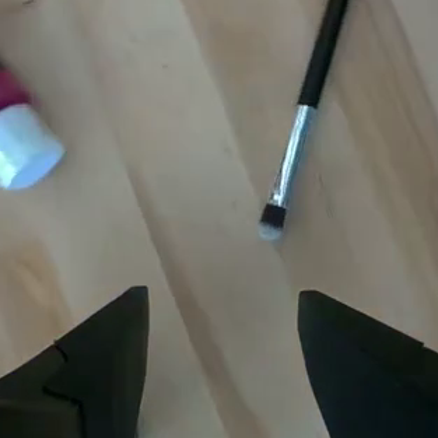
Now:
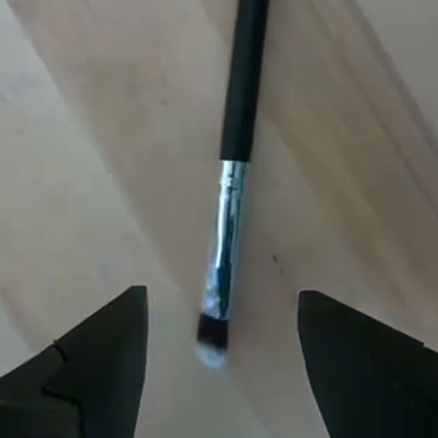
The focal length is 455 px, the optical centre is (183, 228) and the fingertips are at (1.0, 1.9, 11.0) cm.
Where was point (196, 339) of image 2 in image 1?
[259, 222]
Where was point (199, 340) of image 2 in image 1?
[261, 223]
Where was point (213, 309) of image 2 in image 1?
[277, 201]
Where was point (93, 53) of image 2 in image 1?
[224, 17]
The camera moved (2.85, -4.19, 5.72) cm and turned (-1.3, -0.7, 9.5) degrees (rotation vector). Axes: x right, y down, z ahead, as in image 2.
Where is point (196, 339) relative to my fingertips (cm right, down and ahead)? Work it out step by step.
Same point in image 1: (259, 222)
Lens distortion: small
With the camera's turn undone = (259, 222) rotated by (1.3, 0.7, -9.5) degrees = (262, 199)
Parallax in y = 199 - 339 = -140 px
Pixels from centre = 199 - 228 = -29 px
Depth = (focal length × move down - pixels from centre × move ahead) / parallax = (455 × (-4.19) - (-29) × 5.72) / (-140) = (-1906.45 - (-165.88)) / (-140) = -1740.57 / (-140) = 12.4 cm
Right of the camera = (x - centre x) × depth / focal length = (196 - 183) × 12.4 / 455 = 0.4 cm
Down from the camera = (y - centre y) × depth / focal length = (339 - 228) × 12.4 / 455 = 3.0 cm
From the fingertips = (right, down, depth) - fingertips = (0.4, 3.0, 12.4) - (1.0, 1.9, 11.0) = (-0.6, 1.1, 1.4) cm
Is that point where the fingertips would close? maybe
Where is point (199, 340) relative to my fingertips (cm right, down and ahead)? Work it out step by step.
Same point in image 1: (261, 223)
Lens distortion: small
With the camera's turn undone = (261, 223) rotated by (1.3, 0.7, -9.5) degrees = (264, 199)
Parallax in y = 199 - 340 = -141 px
Pixels from centre = 199 - 228 = -29 px
Depth = (focal length × move down - pixels from centre × move ahead) / parallax = (455 × (-4.19) - (-29) × 5.72) / (-141) = (-1906.45 - (-165.88)) / (-141) = -1740.57 / (-141) = 12.3 cm
Right of the camera = (x - centre x) × depth / focal length = (199 - 183) × 12.3 / 455 = 0.4 cm
Down from the camera = (y - centre y) × depth / focal length = (340 - 228) × 12.3 / 455 = 3.0 cm
From the fingertips = (right, down, depth) - fingertips = (0.4, 3.0, 12.3) - (1.0, 1.9, 11.0) = (-0.6, 1.1, 1.3) cm
Is that point where the fingertips would close? maybe
